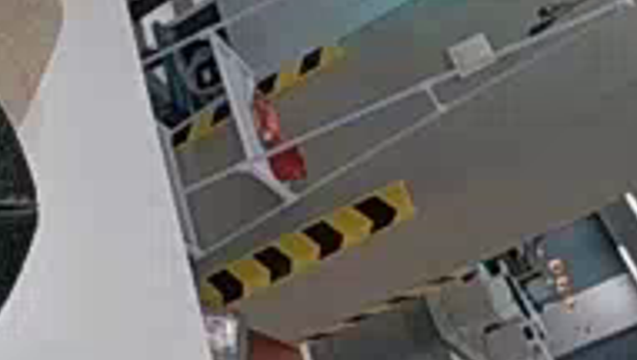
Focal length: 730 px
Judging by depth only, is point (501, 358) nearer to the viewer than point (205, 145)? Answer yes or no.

no

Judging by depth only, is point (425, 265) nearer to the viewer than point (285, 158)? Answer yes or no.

no

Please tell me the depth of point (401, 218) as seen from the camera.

2.28 m

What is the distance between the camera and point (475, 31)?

2.36 m

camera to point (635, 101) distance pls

2.18 m

